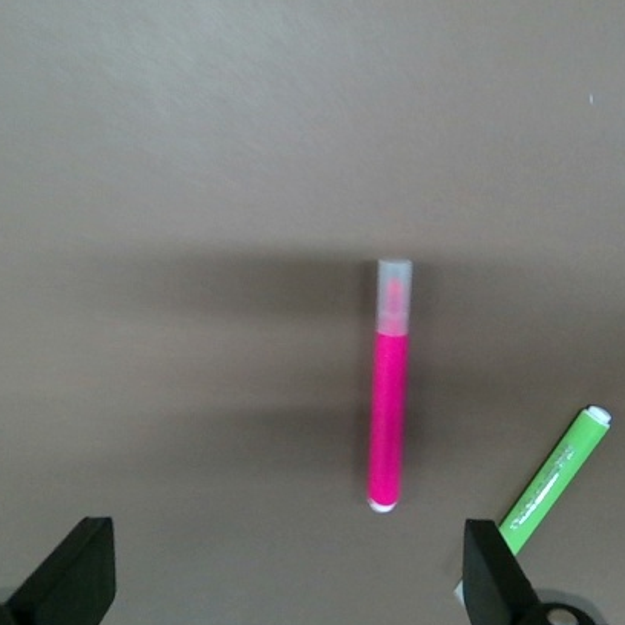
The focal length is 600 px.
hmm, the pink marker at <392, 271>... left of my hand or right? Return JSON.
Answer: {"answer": "right"}
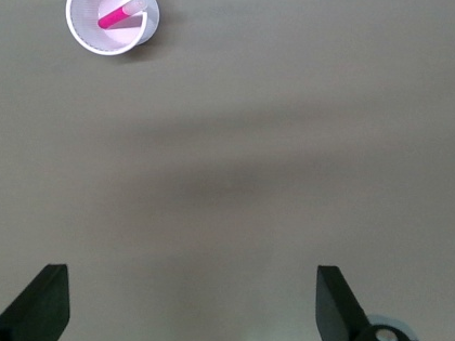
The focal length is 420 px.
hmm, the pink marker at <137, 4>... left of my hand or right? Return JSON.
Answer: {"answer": "left"}
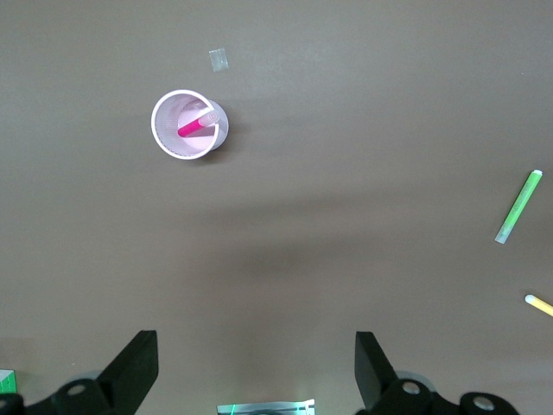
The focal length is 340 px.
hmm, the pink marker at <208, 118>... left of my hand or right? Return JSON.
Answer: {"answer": "left"}
